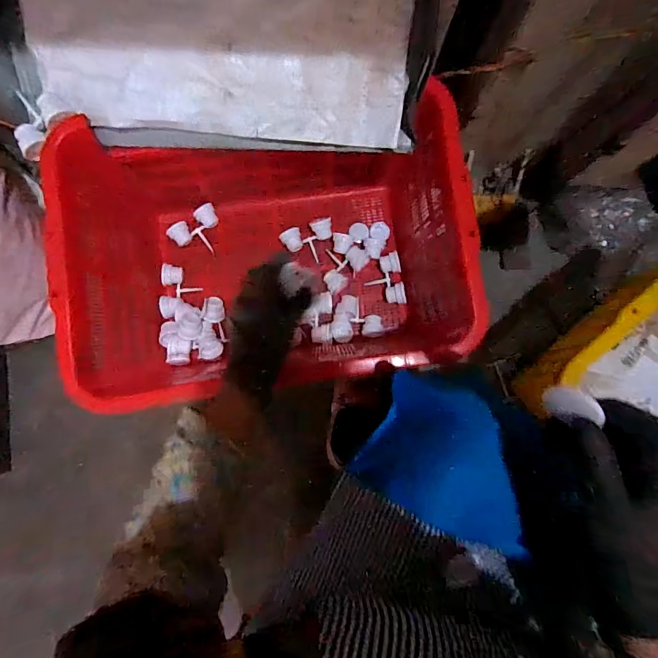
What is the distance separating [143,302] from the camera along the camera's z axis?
30.80 inches

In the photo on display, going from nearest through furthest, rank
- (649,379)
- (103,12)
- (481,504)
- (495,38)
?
(481,504), (103,12), (495,38), (649,379)

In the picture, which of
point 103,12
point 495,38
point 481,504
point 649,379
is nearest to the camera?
point 481,504

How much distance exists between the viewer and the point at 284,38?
58.5 cm

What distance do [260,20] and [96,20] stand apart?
0.236 m

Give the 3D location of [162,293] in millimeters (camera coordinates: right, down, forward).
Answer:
(-351, -76, 837)

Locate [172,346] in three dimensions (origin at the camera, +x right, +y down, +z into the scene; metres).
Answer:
(-0.314, 0.035, 0.796)

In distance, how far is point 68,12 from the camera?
56.4 centimetres

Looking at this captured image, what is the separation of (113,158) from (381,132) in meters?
0.462

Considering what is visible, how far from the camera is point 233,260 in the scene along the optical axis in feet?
2.967

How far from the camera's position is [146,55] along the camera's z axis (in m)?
0.595

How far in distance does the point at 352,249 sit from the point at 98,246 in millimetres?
477

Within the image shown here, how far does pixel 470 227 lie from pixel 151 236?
0.610 m

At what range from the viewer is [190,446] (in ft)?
1.254

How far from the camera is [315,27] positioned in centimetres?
57.8

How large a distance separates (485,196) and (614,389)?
474 mm

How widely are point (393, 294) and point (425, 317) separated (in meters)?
0.106

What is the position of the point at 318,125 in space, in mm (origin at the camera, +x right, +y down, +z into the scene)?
(-17, -318, 621)

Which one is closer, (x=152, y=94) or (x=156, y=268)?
(x=152, y=94)

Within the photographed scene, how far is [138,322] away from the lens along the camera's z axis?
2.481 ft

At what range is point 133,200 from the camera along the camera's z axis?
75.1cm

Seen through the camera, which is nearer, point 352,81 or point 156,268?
point 352,81
